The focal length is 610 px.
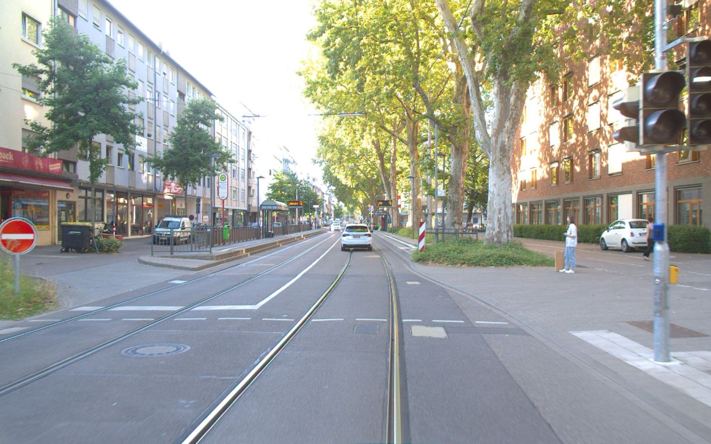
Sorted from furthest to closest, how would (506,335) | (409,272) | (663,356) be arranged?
(409,272), (506,335), (663,356)

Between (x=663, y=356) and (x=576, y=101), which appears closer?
(x=663, y=356)

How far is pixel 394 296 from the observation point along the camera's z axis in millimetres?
13051

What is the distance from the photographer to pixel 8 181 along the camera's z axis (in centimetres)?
2701

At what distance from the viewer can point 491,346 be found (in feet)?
25.4

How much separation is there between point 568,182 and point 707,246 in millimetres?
20025

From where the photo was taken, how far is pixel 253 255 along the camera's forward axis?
28.4m

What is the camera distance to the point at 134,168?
152ft

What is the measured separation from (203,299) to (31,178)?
2203cm

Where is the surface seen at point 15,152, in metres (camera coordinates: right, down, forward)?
(-16.67, -3.27, 30.09)

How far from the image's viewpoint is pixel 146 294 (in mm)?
13310

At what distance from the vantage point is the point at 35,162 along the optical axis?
30475 millimetres

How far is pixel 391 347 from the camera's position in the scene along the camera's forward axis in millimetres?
7575

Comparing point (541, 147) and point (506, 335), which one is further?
point (541, 147)

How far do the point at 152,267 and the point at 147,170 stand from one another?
1227 inches

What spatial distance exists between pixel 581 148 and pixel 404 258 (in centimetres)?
2508

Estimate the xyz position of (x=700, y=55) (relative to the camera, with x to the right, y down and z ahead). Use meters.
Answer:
(3.71, -1.70, 6.50)

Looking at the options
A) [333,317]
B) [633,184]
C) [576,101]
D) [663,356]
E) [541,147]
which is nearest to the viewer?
[663,356]

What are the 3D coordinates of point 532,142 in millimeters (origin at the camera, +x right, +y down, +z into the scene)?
(16126, -6929, 55314)

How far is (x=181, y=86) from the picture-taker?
5793cm

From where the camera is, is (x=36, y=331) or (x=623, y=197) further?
(x=623, y=197)

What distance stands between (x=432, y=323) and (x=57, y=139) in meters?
23.2

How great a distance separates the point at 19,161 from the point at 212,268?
15.0 meters
